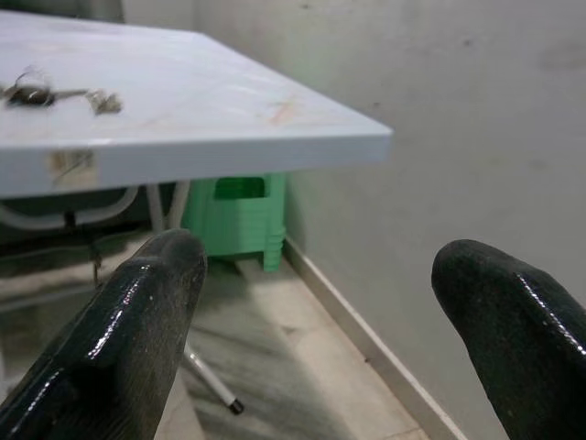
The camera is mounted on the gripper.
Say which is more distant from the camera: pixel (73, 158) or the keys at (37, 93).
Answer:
the keys at (37, 93)
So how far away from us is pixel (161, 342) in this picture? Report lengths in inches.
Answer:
3 in
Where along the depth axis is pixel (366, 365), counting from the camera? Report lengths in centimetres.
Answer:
103 cm
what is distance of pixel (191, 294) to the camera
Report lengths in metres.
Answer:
0.09 m
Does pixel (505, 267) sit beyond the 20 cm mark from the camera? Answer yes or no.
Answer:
no
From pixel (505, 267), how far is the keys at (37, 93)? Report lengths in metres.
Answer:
0.44 m
